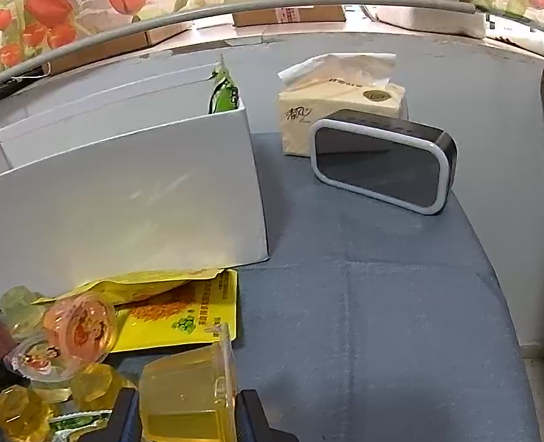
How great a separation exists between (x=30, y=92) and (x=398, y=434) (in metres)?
0.747

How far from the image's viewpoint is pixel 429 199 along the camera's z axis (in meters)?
0.322

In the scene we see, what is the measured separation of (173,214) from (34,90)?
54.5 cm

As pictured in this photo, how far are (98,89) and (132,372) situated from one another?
1.766 ft

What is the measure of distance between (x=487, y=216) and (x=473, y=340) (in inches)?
20.24

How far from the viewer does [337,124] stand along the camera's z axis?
1.132ft

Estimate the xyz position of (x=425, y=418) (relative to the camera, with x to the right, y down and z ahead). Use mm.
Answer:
(90, 99, 178)

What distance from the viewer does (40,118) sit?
375mm

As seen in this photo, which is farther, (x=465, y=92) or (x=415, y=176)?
(x=465, y=92)

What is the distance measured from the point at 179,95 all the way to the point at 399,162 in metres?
0.239

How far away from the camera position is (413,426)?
0.174 metres

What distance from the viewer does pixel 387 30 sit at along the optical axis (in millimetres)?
537

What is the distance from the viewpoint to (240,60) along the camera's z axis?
55.5 cm

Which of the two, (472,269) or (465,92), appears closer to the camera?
(472,269)

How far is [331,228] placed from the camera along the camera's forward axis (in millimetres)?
324

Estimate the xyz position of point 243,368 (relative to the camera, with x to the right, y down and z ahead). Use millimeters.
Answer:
(-15, 86, 213)

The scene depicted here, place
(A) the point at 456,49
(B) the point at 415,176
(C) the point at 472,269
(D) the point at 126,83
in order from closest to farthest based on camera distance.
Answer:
1. (C) the point at 472,269
2. (B) the point at 415,176
3. (A) the point at 456,49
4. (D) the point at 126,83

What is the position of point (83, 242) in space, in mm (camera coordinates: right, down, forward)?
(-134, 12, 253)

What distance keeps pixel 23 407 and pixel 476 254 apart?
1.126 ft

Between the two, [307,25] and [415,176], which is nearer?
[415,176]

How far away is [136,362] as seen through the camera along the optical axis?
0.719 feet

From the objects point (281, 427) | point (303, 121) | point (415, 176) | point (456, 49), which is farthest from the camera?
point (456, 49)

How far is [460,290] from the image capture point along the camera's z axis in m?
0.255
